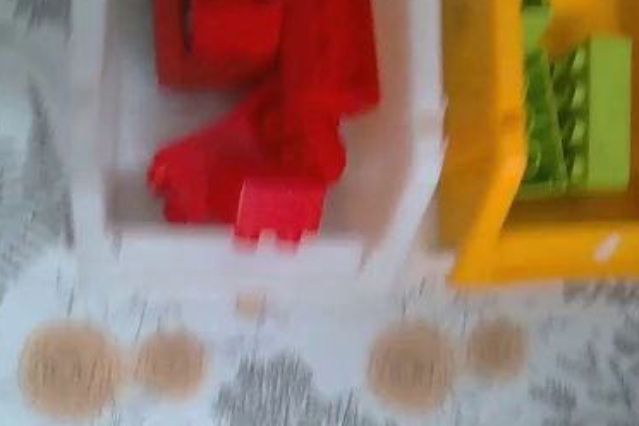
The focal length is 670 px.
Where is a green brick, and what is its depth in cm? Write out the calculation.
Pixel: (593, 73)
Opposite edges: (591, 38), (591, 191)
Size in the image = 191 − 38 = 153 px
Actual size ≈ 6.5 cm
Distance from the camera = focal length × actual size / size in the image = 670 × 6.5 / 153 = 28.5 cm
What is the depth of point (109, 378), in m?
0.28
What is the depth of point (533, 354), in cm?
30.8
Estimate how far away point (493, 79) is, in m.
0.23
